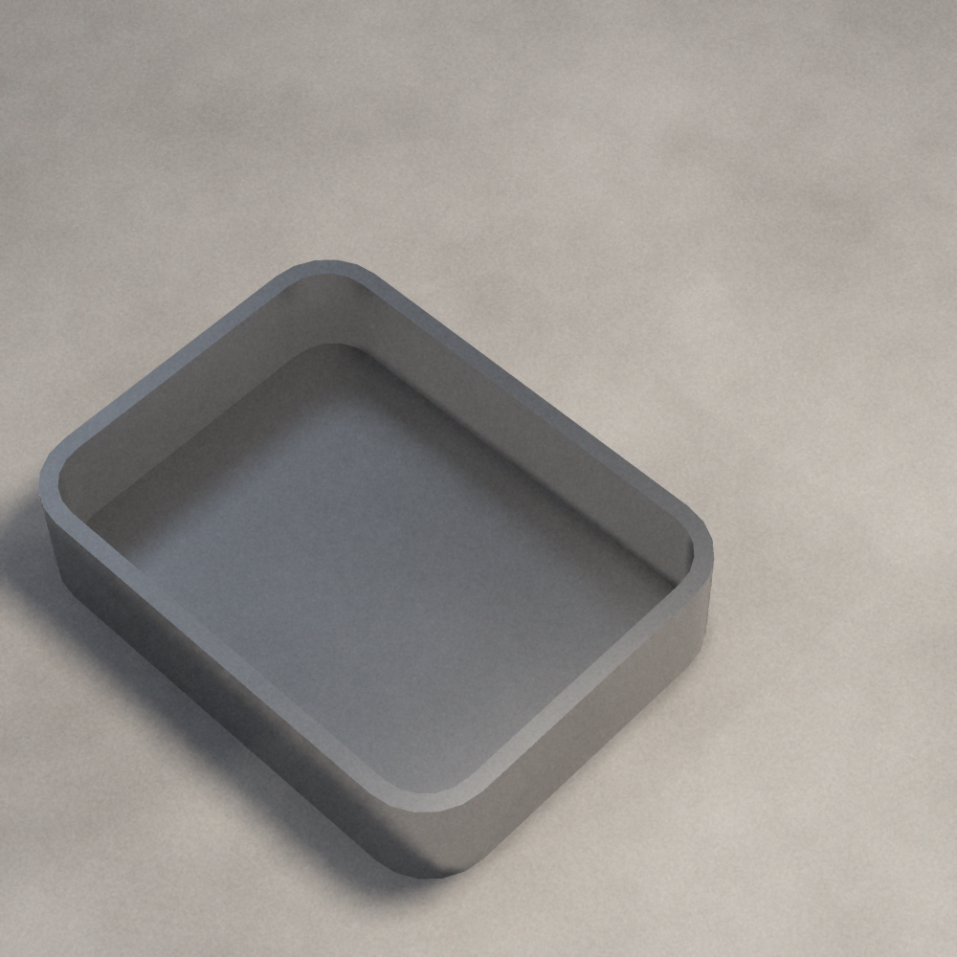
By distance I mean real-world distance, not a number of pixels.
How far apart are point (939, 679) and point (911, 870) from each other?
1.78 inches

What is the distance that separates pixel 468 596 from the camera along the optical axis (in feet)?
1.793

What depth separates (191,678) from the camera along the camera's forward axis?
1.731 feet

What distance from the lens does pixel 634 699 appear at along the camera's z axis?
1.724ft

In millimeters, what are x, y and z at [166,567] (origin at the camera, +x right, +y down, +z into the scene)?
(-67, 19, 552)

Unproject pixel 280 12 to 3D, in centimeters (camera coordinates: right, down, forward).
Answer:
(-5.0, -11.8, 65.5)

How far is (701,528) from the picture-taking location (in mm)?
527

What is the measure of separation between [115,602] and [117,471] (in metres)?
0.036

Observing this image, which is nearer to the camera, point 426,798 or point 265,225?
point 426,798

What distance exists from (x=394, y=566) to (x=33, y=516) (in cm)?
8.1

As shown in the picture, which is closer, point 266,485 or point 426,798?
point 426,798

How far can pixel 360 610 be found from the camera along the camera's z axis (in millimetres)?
545

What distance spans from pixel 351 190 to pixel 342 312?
0.170ft

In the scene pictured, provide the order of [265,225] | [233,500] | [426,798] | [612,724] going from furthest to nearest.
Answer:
[265,225], [233,500], [612,724], [426,798]

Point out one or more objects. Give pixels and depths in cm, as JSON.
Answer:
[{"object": "tray", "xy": [379, 563], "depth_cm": 55.2}]

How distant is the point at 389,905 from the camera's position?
508mm

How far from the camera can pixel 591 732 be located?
20.40 inches

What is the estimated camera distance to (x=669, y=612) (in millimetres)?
515
